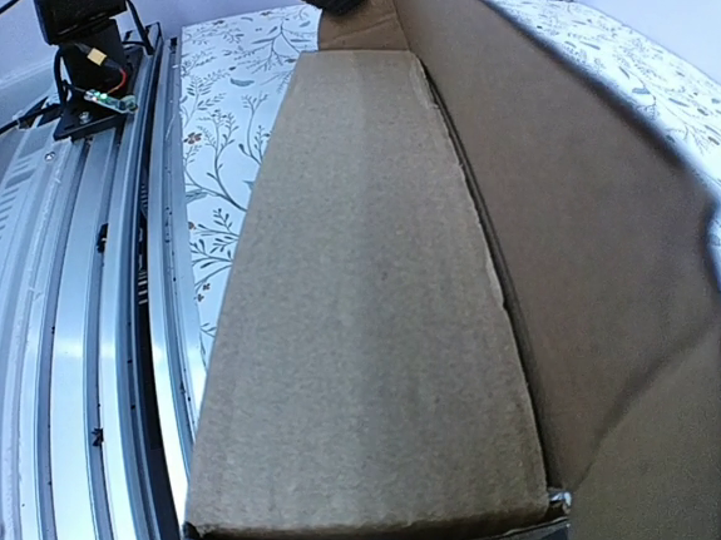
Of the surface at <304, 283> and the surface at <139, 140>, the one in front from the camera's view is the surface at <304, 283>.
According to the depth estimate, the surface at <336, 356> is seven centimetres from the camera.
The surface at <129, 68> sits thirty-four centimetres from the camera.
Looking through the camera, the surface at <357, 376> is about six centimetres away.
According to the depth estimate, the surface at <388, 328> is seven centimetres from the camera.
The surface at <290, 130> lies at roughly eleven centimetres from the camera.
